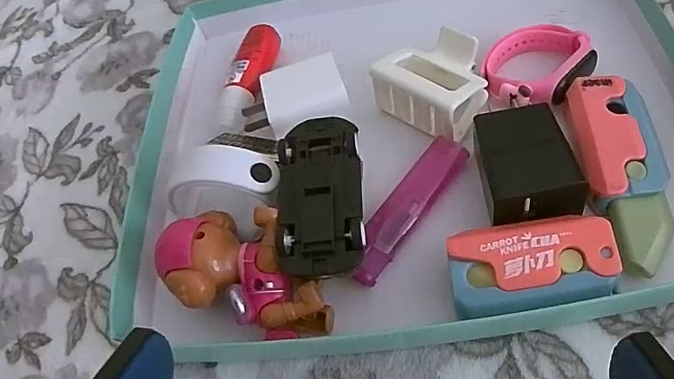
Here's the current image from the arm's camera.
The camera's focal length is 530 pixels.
The black toy car lies at roughly 197mm from the camera.
The width across the black toy car works out to 35mm.
The estimated depth of the red glue bottle from the camera is 298mm.
The distance from the red glue bottle at column 260, row 47 to the black toy car at column 322, row 241 is 151mm.
